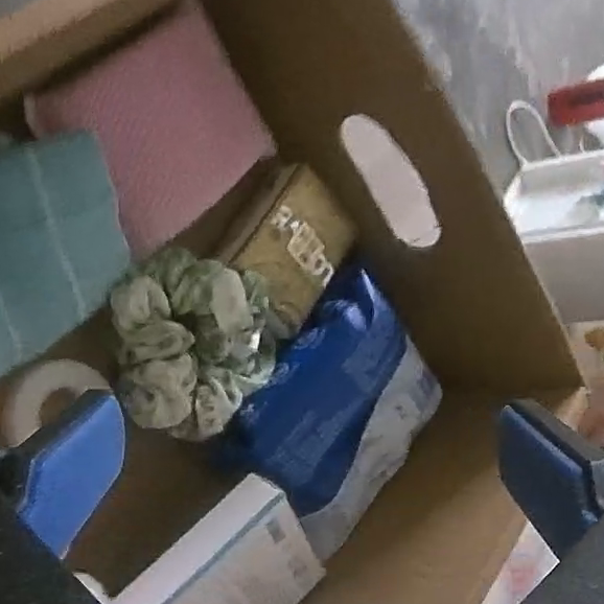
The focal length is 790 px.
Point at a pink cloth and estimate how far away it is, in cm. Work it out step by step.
Pixel: (166, 107)
Edge pixels: (109, 54), (206, 210)
Apparent size = √((206 − 109)² + (210 − 54)²) = 184 px
Real size ≈ 7.8 cm
Depth = focal length × real size ÷ apparent size = 790 × 7.8 ÷ 184 = 33.5 cm
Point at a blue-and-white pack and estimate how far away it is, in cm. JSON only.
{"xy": [329, 427], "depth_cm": 33.1}
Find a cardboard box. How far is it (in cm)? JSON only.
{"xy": [300, 8], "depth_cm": 33.8}
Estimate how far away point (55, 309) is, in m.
0.28
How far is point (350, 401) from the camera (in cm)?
33.9
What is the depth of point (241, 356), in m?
0.33
